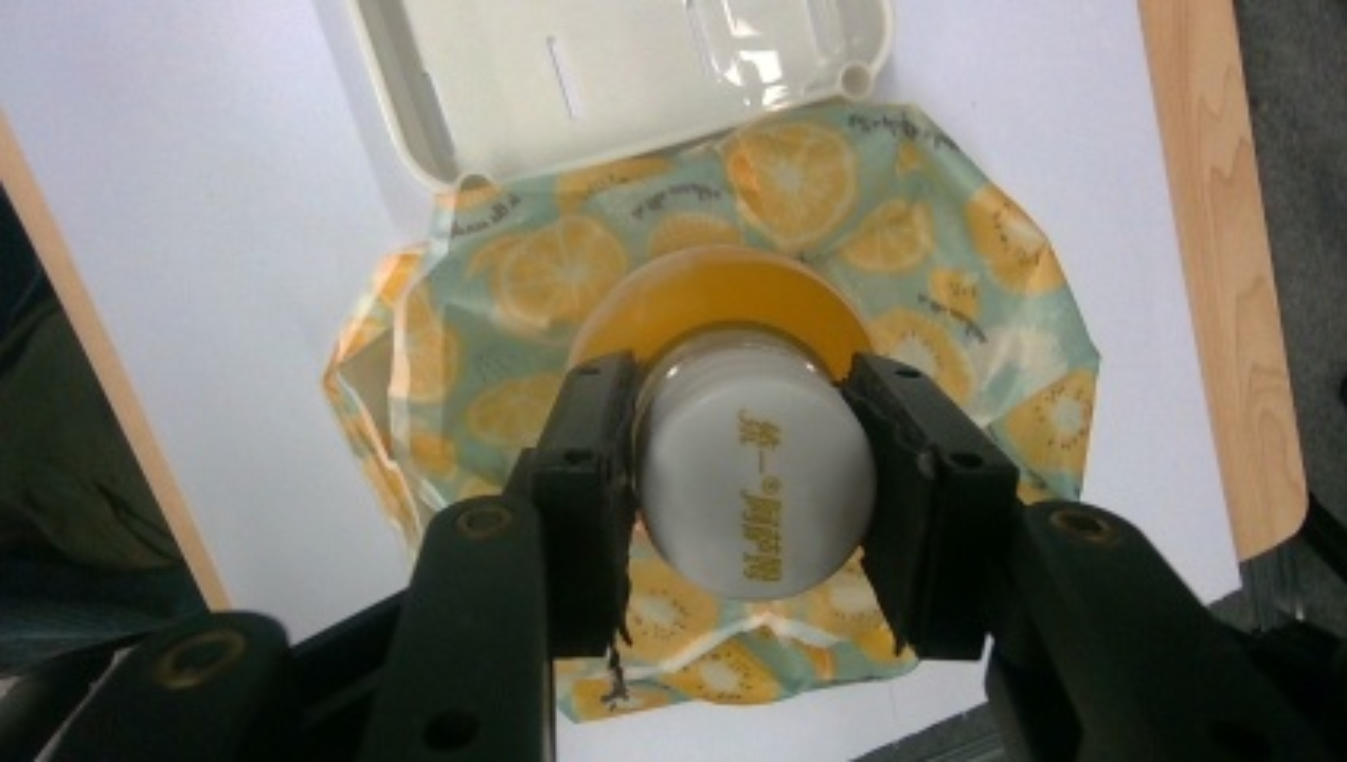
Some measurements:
Is it the white cap or the white plastic tray that's closer to the camera?
The white cap.

will need to grip the white cap, how wide is it
Looks like 3.0 cm.

